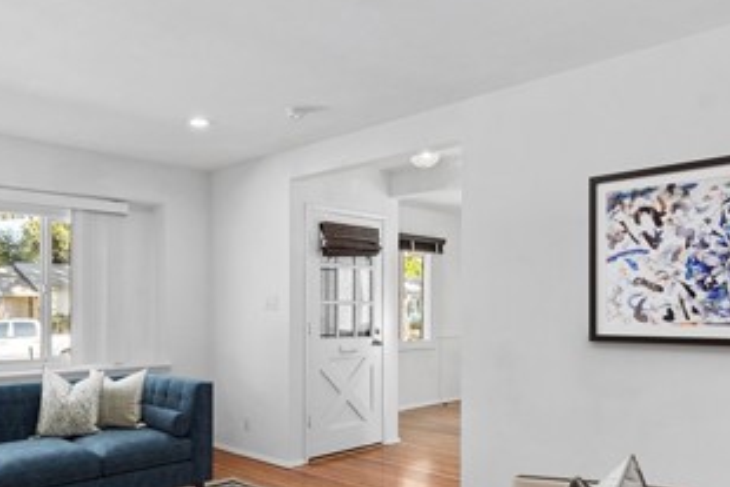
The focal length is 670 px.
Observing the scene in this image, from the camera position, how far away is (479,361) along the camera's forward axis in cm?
391

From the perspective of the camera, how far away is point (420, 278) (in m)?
8.62

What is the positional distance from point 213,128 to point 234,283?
1579 mm

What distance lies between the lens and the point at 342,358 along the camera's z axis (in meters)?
5.70

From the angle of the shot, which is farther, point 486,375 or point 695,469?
point 486,375

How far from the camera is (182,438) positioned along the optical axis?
13.5ft

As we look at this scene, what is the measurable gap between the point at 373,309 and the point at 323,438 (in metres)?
1.28

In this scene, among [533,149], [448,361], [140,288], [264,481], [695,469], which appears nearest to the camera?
[695,469]

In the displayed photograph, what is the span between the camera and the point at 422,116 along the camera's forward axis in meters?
4.38

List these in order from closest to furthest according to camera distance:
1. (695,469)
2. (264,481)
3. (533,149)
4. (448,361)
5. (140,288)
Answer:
(695,469)
(533,149)
(264,481)
(140,288)
(448,361)

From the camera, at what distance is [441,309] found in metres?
8.86

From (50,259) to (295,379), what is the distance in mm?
2104

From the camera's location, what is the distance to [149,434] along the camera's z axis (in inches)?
159

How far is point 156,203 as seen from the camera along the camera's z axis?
5.57 meters

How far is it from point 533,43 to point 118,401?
3.22 metres

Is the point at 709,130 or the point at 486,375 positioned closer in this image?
the point at 709,130

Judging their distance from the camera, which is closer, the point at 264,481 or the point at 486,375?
the point at 486,375

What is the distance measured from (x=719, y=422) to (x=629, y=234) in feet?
3.10

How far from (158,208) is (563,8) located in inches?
149

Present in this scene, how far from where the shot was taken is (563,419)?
11.6 feet

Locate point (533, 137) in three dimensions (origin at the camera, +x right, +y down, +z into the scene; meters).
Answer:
(0.90, -0.56, 3.81)

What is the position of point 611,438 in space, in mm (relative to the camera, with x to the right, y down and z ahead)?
(1209, 985, 3384)

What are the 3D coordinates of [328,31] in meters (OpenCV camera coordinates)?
(-0.18, -0.94, 3.10)
